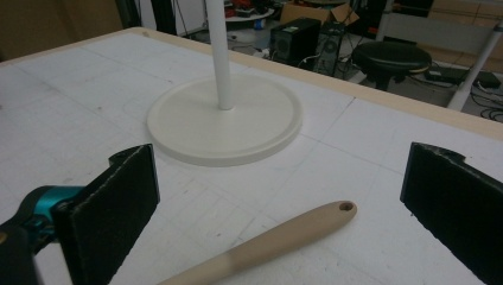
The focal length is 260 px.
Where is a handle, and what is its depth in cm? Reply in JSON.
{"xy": [279, 241], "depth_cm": 19.4}
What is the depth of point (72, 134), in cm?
32.7
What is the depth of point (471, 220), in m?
0.064
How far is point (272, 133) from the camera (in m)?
0.303
